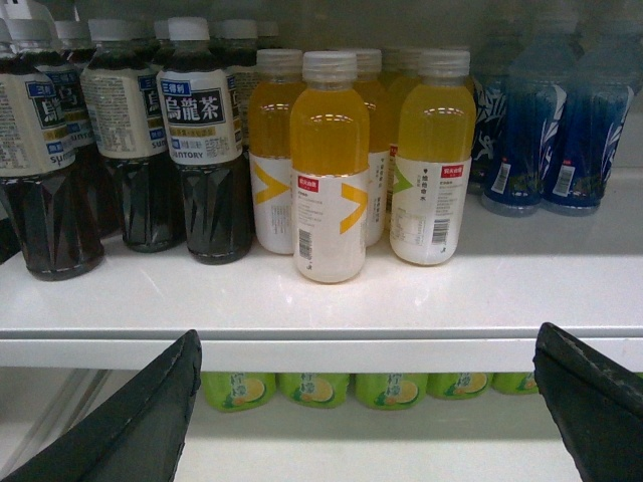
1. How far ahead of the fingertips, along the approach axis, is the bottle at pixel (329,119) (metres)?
around 0.23 meters
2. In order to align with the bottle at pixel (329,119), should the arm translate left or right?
left
